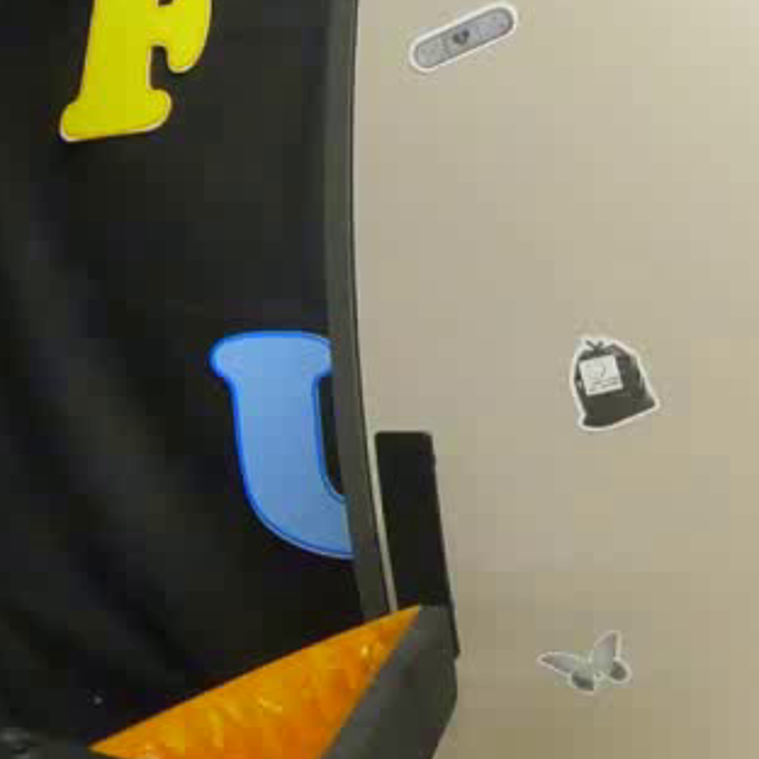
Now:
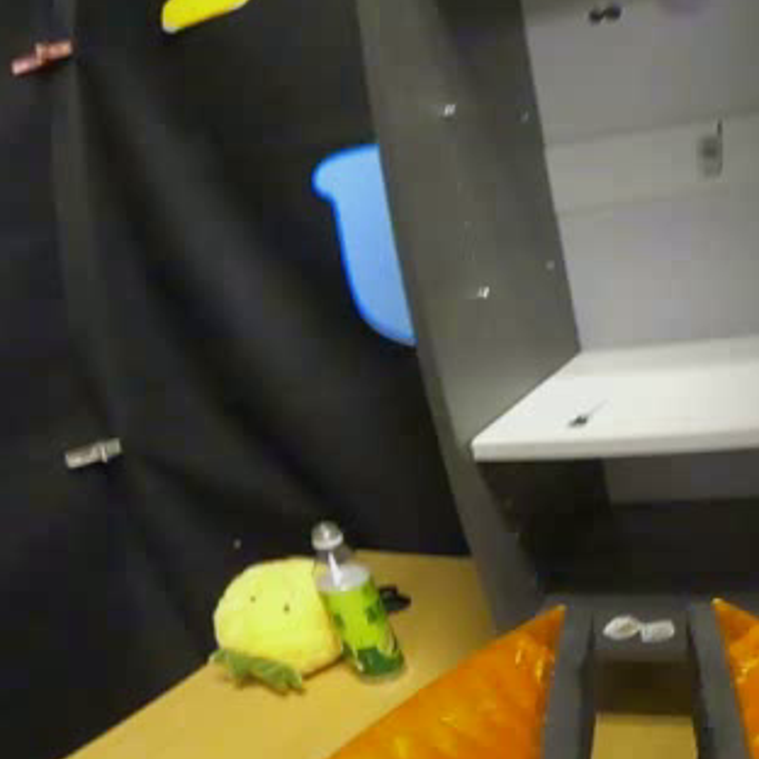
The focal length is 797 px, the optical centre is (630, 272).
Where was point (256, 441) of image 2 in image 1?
[122, 612]
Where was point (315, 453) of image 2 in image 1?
[182, 636]
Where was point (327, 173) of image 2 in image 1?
[229, 353]
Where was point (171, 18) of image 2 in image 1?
[71, 126]
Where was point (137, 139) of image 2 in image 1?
[13, 259]
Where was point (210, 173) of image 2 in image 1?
[88, 316]
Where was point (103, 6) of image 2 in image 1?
out of view
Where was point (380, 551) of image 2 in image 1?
hidden
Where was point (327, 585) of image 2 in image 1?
out of view
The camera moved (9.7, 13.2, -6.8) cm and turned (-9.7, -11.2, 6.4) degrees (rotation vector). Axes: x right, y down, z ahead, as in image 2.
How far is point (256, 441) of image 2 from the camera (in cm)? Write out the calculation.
Same point in image 1: (122, 612)
Lens distortion: too large to triangulate
Estimated depth ≈ 101.1 cm
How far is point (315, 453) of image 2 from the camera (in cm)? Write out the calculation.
Same point in image 1: (182, 636)
Lens distortion: too large to triangulate
Estimated depth ≈ 98.1 cm
